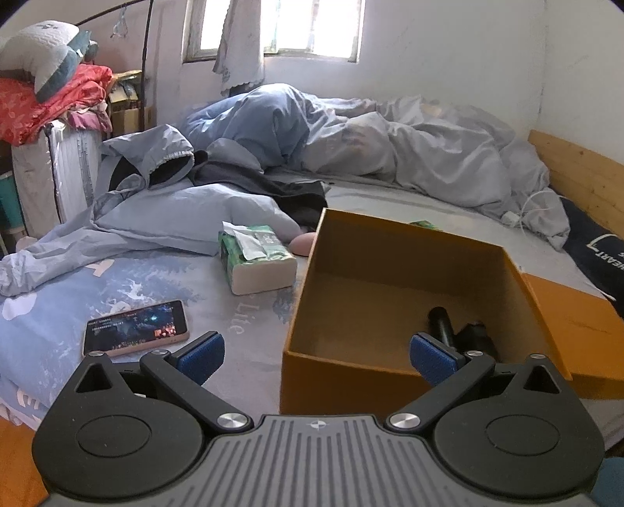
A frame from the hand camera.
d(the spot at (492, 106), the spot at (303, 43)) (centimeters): 100.6
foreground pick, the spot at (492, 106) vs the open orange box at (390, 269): open orange box at (390, 269)
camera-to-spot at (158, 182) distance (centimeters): 49.7
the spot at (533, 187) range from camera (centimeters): 86.2
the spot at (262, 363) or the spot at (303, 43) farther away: spot at (303, 43)
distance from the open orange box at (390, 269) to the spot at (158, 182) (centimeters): 46.4
